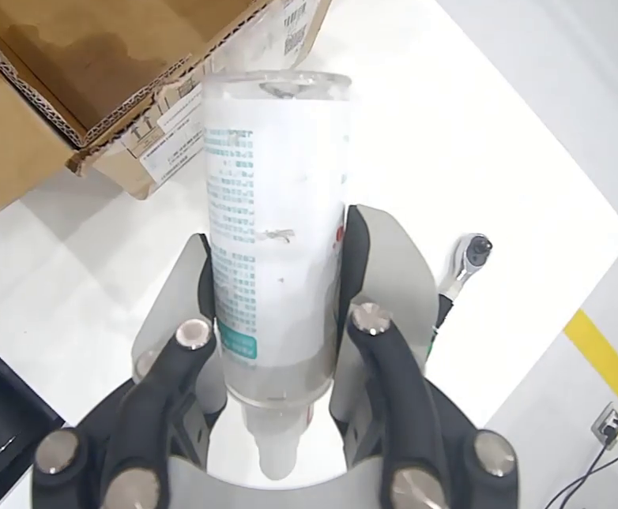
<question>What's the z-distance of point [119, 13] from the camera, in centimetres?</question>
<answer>34.5 cm</answer>
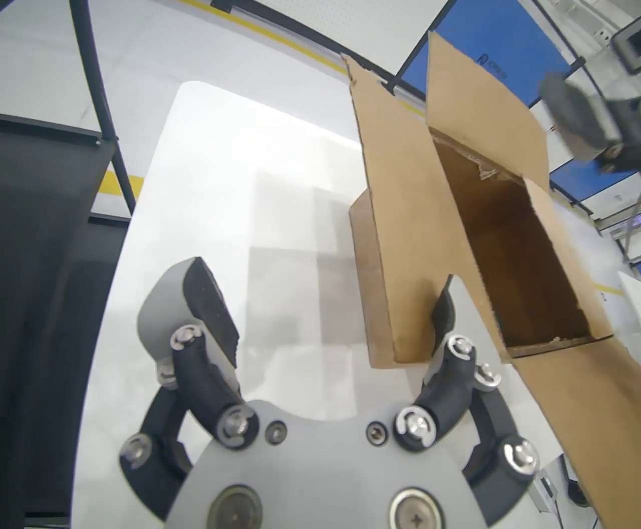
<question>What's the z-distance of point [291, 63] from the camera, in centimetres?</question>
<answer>163.8 cm</answer>
